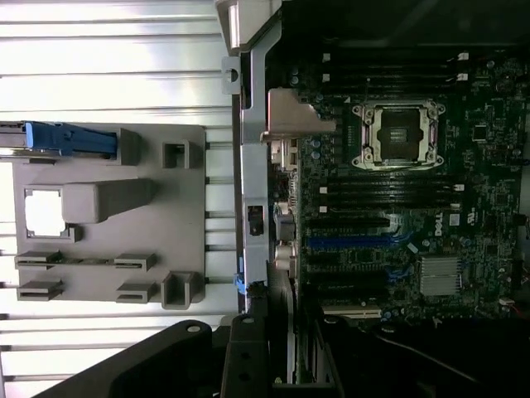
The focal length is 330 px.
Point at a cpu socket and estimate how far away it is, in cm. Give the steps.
Location: (400, 128)
Opposite edges: (361, 135), (437, 135)
Size in pixels = 437 − 361 = 76 px
Actual size ≈ 8.5 cm
Distance = focal length × actual size / size in pixels = 330 × 8.5 / 76 = 36.9 cm
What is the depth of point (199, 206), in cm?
37.6
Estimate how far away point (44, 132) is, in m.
0.217
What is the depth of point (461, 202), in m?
0.363
